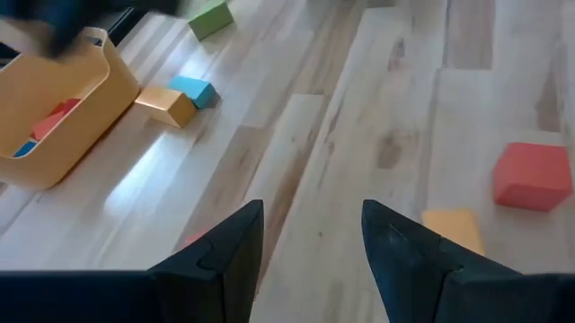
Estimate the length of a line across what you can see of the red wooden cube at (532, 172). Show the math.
Real size: about 4.2 cm
Edge pixels: (530, 209), (535, 144)
Apparent size = sqrt((535 - 530)^2 + (209 - 144)^2) = 65 px
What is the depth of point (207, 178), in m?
0.278
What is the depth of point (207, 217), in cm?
25.4
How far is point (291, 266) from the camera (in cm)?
21.1
